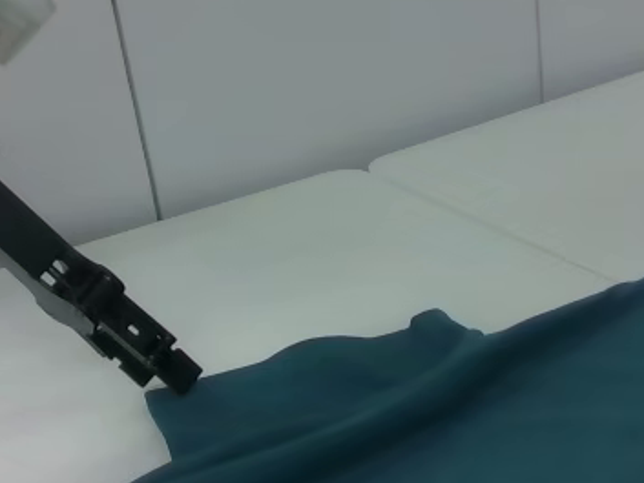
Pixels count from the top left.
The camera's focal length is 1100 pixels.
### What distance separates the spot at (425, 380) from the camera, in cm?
58 centimetres

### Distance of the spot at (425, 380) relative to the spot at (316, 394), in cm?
6 centimetres

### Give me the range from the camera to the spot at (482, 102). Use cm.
101 centimetres

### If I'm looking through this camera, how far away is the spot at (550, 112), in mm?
1014 millimetres

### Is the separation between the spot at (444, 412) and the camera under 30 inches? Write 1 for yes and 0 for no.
1

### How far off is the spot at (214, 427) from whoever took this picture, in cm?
58 centimetres

